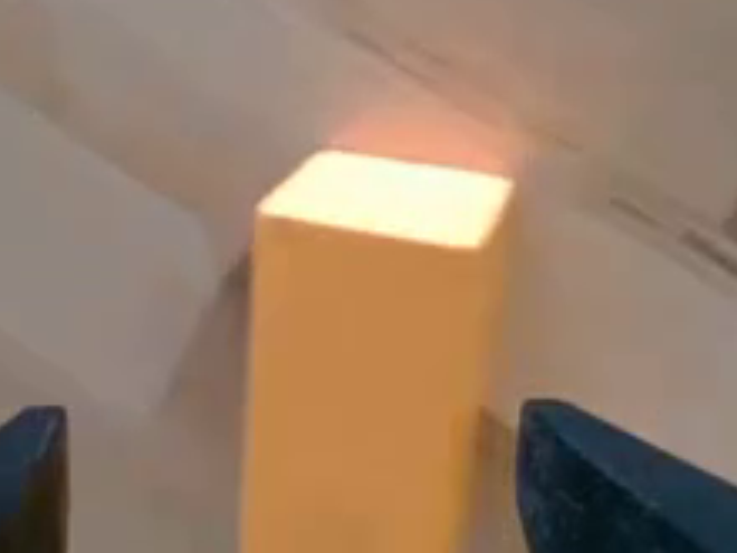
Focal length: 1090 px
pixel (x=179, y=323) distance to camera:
18.9 centimeters
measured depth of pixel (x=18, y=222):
19.0 centimeters
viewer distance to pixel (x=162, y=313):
18.9 centimeters
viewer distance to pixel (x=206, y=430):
19.6 centimeters
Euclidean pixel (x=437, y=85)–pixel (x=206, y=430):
7.7 centimeters
